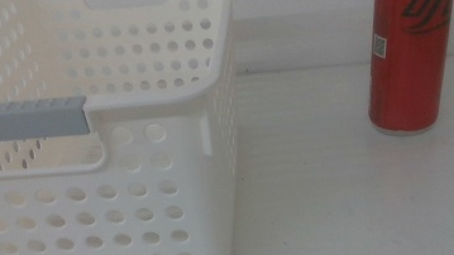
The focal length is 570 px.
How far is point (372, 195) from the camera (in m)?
0.41
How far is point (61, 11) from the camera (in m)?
0.46
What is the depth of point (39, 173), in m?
0.26
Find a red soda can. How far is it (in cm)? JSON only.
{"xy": [414, 0], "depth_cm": 39.2}
